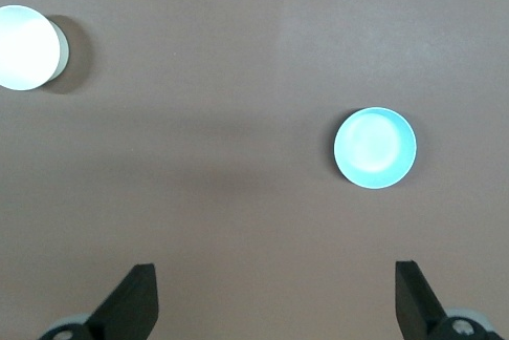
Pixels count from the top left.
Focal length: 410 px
Prompt: Could you tell me the width of the blue bowl at (376, 143)? (in inches) Digits only.
Response: 4.8

Prompt: What is the distance between the camera and the blue bowl at (376, 143)? (in inches) Digits only.
Response: 24.6

